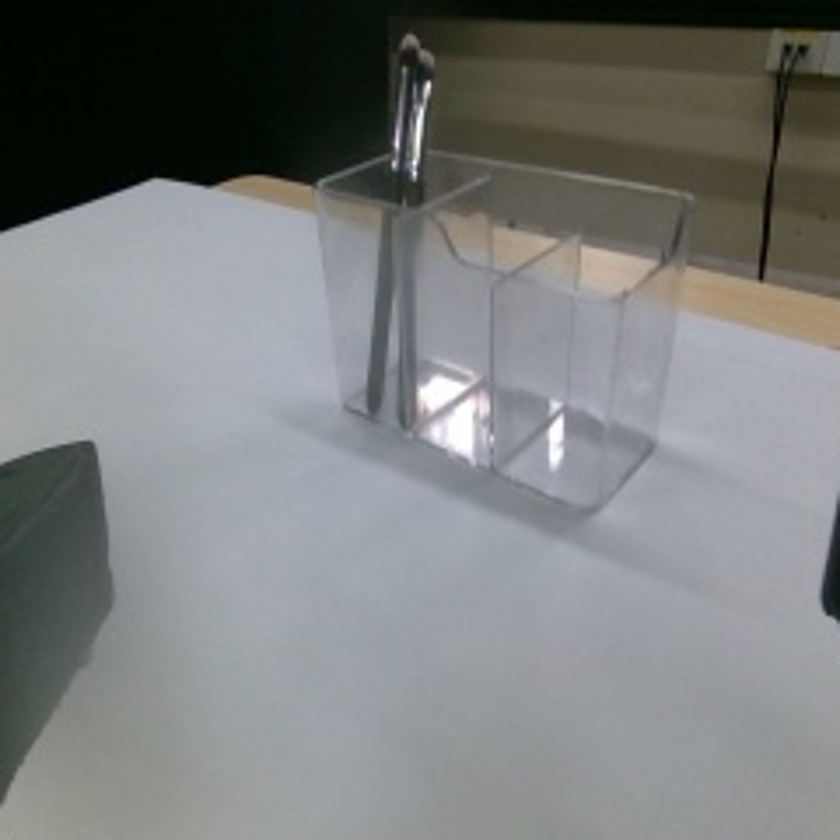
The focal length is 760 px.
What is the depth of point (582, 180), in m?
0.274
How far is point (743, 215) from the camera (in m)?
1.395
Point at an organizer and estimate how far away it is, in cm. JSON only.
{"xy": [498, 285], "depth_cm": 24.8}
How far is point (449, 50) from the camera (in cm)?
158.6
